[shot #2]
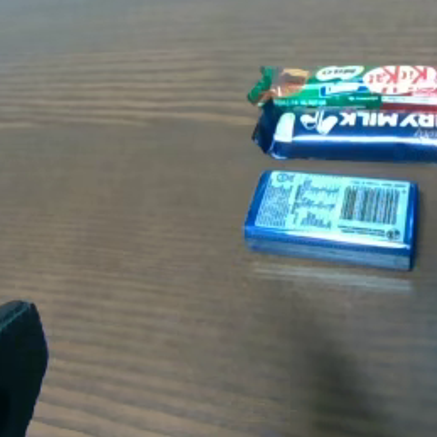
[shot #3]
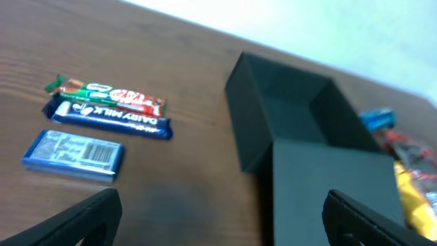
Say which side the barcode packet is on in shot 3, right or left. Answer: left
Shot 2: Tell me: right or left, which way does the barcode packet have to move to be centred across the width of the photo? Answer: left
